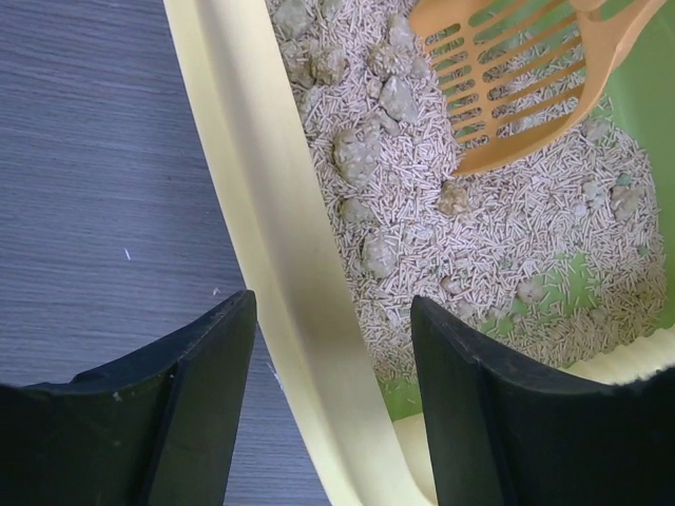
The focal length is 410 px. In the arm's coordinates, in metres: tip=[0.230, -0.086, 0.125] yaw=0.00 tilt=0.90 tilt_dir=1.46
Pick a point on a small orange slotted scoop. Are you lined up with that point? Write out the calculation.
Small orange slotted scoop: pixel (467, 39)
Going straight down, the gripper lands at: (331, 301)
Offset right in the picture ≈ 0.088 m
Offset up in the picture ≈ 0.143 m
Picture right, in the arm's axes = (cos(yaw), sin(yaw)) = (cos(0.00), sin(0.00)) = (1.000, 0.000)
Picture up, in the arm's axes = (-sin(yaw), cos(yaw)) = (0.000, 1.000)
Move = offset right * picture right + offset up * picture up = 0.088 * (1.000, 0.000) + 0.143 * (0.000, 1.000) = (0.088, 0.143) m
New position = tip + move = (0.230, -0.086) + (0.088, 0.143) = (0.318, 0.057) m
Distance to move = sqrt(0.088^2 + 0.143^2) = 0.168 m
Lined up (within 0.02 m)? 0.168 >= 0.02, so no
